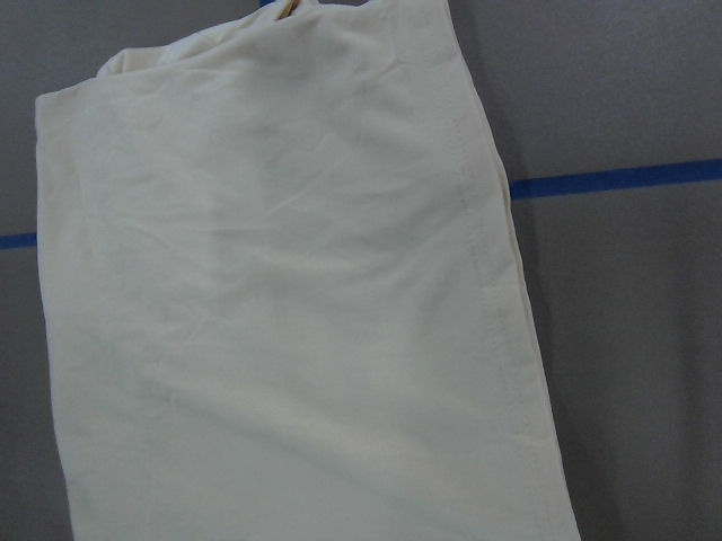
Q: Depth to the point at (608, 373), please. Measure in cm.
A: ~25.3 centimetres
Q: Which has more distance from the camera: the point at (229, 37) or the point at (659, 129)?
A: the point at (229, 37)
Q: Relative to the camera, is the point at (159, 185) farther off than the point at (50, 56)? Yes or no?
A: no
Q: Estimate the true distance between the point at (50, 56) and the point at (336, 330). Measure in cm.
A: ~29.4 centimetres
Q: Need depth of the point at (336, 330) from the camera. Measure in cm.
A: ~29.1 centimetres
Q: How far do you reckon the point at (608, 373) is from the point at (229, 37), in cm?
A: ~29.4 centimetres
